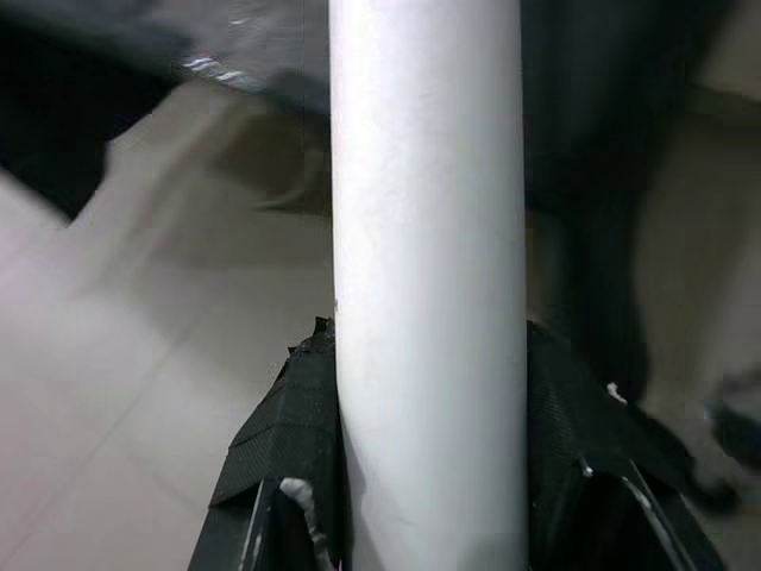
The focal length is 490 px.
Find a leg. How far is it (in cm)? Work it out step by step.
Position in the image: (427, 287)
Edge pixels: (334, 286), (525, 284)
Size in the image = √((525 − 334)² + (286 − 284)²) = 191 px
Actual size ≈ 2.9 cm
Distance from the camera = focal length × actual size / size in the image = 490 × 2.9 / 191 = 7.4 cm
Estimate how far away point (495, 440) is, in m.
0.068
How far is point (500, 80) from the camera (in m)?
0.073
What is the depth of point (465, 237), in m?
0.069
